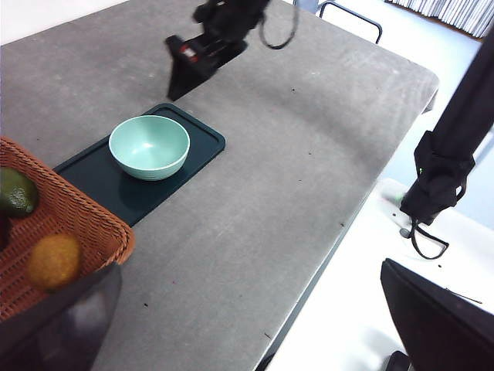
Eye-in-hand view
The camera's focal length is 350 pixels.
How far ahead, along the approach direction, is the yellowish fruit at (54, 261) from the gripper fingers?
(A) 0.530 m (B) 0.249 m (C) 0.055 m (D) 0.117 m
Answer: B
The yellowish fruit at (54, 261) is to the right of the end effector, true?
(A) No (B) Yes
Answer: A
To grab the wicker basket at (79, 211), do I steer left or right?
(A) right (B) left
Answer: B
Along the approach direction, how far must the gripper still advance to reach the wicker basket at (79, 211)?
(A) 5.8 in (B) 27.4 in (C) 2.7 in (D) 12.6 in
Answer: D
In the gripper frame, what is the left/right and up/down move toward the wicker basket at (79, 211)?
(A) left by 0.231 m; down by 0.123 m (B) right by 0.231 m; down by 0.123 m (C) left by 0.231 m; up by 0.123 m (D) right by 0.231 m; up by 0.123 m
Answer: A
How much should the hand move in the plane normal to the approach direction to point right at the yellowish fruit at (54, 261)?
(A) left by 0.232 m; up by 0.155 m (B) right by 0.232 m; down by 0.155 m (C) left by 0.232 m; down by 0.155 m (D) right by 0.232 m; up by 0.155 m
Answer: C
